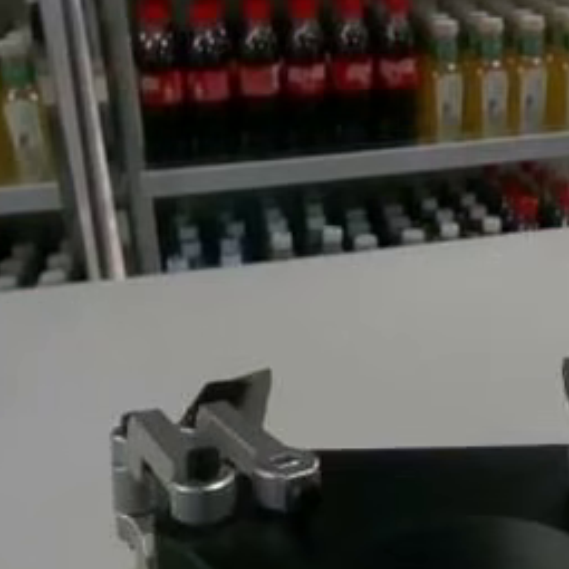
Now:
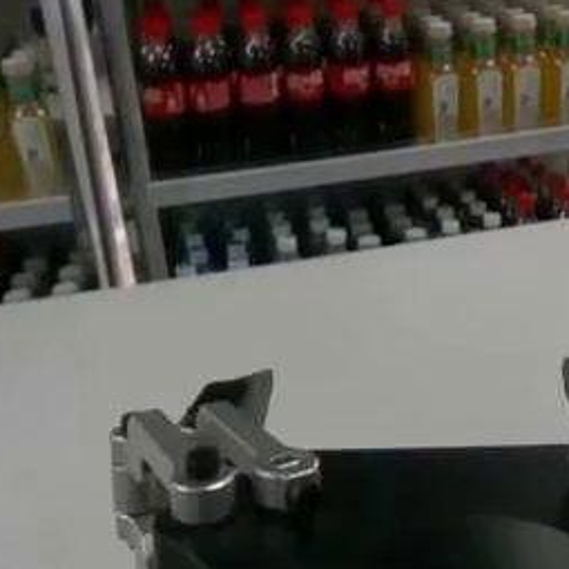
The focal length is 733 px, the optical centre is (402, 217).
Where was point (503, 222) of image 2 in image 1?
[503, 226]
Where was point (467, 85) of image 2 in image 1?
[472, 86]
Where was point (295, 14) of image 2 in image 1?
[299, 6]
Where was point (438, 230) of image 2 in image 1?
[436, 233]
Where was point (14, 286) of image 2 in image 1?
[1, 273]
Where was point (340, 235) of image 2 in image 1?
[336, 234]
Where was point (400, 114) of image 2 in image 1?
[402, 113]
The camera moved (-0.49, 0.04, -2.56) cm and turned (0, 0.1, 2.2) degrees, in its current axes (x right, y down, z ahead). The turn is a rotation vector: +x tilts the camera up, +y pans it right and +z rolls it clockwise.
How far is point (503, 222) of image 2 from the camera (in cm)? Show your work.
In image 1: (503, 226)
Lens distortion: small
With the camera's turn undone = (503, 226) rotated by (0, -0.1, -2.2) degrees = (502, 222)
Disparity in x = 502 - 503 = -1 px, too small to triangulate
Depth: about 128.7 cm
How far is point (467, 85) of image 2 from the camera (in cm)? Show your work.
In image 1: (472, 86)
Lens distortion: small
With the camera's turn undone = (472, 86) rotated by (0, -0.1, -2.2) degrees = (466, 83)
Disparity in y = 83 - 85 = -2 px, too small to triangulate
Depth: about 119.8 cm
